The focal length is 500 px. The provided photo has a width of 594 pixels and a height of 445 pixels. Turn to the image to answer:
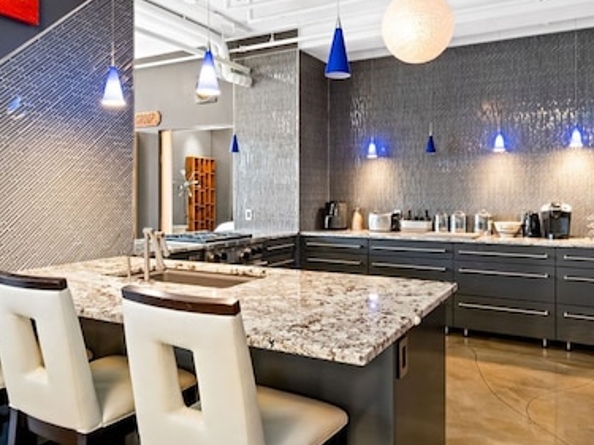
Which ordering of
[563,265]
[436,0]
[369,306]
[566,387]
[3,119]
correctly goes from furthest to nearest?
[563,265] → [566,387] → [3,119] → [436,0] → [369,306]

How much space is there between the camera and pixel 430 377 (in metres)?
1.98

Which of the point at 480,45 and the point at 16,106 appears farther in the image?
the point at 480,45

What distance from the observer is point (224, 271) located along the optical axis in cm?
278

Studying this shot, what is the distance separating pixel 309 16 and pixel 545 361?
3668mm

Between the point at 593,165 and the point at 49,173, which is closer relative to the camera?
the point at 49,173

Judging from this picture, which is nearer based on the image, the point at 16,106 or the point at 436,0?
the point at 436,0

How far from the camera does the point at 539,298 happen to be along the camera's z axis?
169 inches

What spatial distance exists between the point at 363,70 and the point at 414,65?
0.61 m

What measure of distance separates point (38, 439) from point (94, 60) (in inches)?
85.7

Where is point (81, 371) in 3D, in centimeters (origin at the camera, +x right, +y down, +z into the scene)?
(-69, 47, 167)

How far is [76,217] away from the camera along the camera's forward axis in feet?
10.4

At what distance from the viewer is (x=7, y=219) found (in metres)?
2.78

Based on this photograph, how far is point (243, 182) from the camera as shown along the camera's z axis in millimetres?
5763

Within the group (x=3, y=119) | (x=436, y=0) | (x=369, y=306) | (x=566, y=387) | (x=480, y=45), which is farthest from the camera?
(x=480, y=45)

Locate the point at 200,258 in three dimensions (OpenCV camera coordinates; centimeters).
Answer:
(-74, 28, 396)

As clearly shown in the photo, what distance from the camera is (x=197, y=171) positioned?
6.43 m

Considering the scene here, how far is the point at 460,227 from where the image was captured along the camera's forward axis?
518 cm

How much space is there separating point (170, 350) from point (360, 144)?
15.4 ft

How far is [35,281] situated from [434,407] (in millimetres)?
1545

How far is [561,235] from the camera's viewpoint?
456 cm

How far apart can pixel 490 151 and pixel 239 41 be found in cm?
295

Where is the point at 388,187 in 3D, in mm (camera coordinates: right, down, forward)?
(1063, -404, 5694)
